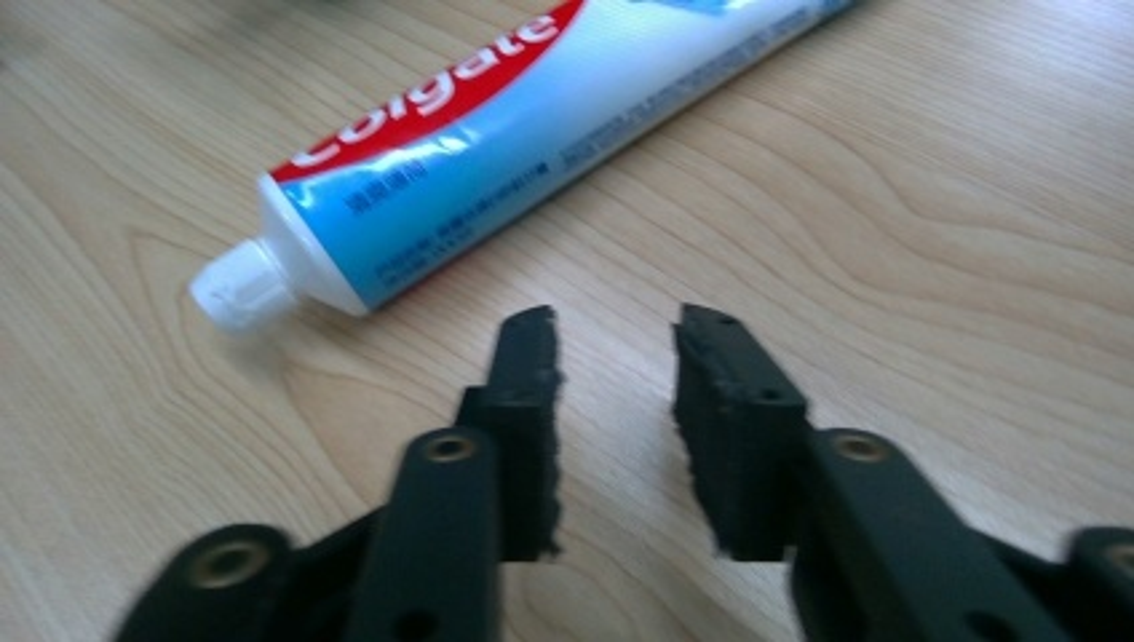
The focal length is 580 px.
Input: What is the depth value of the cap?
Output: 4.9 inches
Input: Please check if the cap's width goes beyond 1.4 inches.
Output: No
